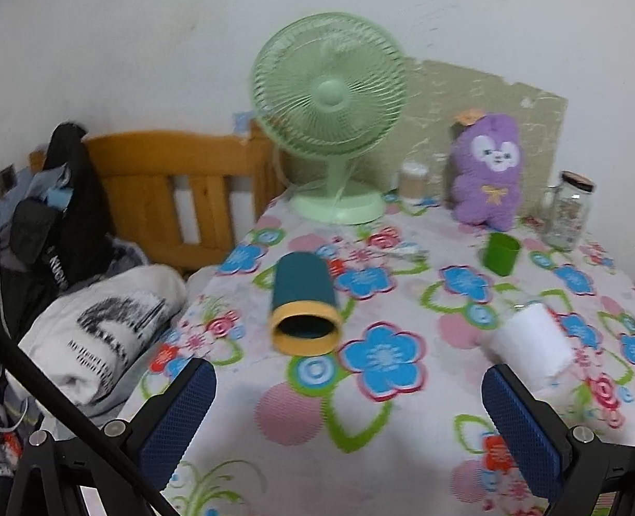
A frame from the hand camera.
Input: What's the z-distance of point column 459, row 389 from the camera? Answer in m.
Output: 0.254 m
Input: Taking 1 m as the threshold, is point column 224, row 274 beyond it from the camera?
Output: no
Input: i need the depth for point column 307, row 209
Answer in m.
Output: 0.534 m
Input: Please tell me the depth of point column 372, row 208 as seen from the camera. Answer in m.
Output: 0.540 m
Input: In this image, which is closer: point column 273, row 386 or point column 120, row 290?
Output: point column 273, row 386
